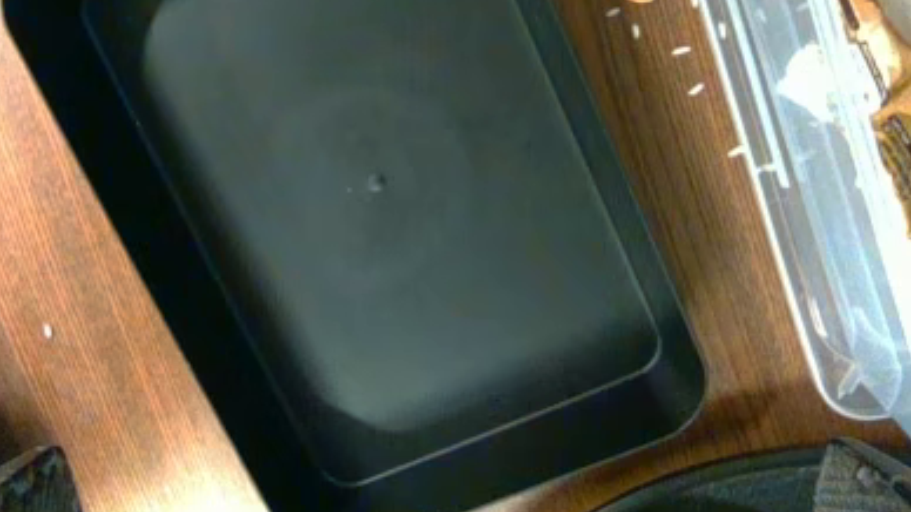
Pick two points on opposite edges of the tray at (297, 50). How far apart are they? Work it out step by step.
Actual size ≈ 19.3 cm
Opposite edges: (139, 268), (580, 75)
Apparent size = √((580 − 139)² + (268 − 75)²) = 481 px
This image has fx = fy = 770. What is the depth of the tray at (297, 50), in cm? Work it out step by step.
Depth = focal length × actual size ÷ apparent size = 770 × 19.3 ÷ 481 = 30.9 cm
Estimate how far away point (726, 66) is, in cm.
30.9
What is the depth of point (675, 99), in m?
0.313
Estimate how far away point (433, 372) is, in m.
0.341
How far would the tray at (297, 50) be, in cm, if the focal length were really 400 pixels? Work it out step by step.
Depth = focal length × actual size ÷ apparent size = 400 × 19.3 ÷ 481 = 16.0 cm
